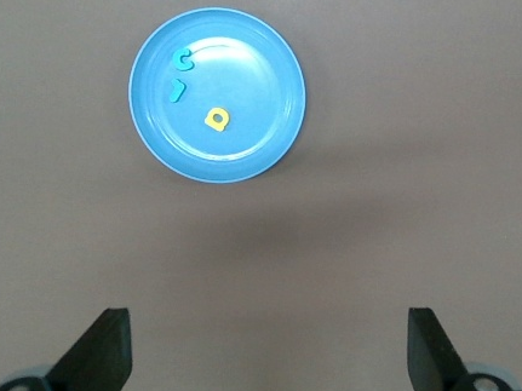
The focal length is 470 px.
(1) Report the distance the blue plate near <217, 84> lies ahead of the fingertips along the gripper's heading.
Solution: 39.0cm
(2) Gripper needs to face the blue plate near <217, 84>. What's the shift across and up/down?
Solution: left by 8.7cm / up by 9.4cm
